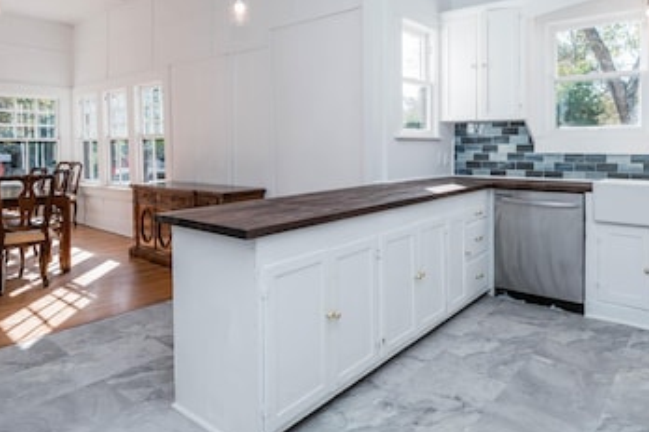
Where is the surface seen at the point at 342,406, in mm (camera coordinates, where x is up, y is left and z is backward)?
(-871, -85, -2344)

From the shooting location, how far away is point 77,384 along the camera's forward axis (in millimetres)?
2596

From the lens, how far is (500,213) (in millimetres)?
3687

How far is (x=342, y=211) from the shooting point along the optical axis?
7.11 feet

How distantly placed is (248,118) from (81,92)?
4.08 metres

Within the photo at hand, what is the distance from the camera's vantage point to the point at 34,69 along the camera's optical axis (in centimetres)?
694

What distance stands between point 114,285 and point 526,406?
3.43 meters

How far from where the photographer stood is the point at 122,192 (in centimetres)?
662

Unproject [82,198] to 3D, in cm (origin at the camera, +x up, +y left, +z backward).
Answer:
(34, 378, -742)

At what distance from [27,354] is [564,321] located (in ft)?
11.3

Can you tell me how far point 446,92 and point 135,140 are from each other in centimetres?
434

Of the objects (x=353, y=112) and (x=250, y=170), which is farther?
(x=250, y=170)

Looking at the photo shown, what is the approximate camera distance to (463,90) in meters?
3.96

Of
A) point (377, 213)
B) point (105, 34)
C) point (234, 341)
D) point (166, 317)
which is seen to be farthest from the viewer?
point (105, 34)

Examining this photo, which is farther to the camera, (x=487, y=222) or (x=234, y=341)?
(x=487, y=222)

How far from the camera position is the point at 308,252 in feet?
6.84

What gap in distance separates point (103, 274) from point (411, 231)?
3251 mm

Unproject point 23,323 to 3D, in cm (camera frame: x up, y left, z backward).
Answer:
(-72, 211, -345)

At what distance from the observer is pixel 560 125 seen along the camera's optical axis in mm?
3894

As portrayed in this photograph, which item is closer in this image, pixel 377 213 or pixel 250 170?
pixel 377 213

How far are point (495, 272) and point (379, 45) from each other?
201 centimetres

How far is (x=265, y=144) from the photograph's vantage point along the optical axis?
177 inches

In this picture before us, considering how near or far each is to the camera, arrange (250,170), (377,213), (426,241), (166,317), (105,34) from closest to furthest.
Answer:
(377,213) < (426,241) < (166,317) < (250,170) < (105,34)
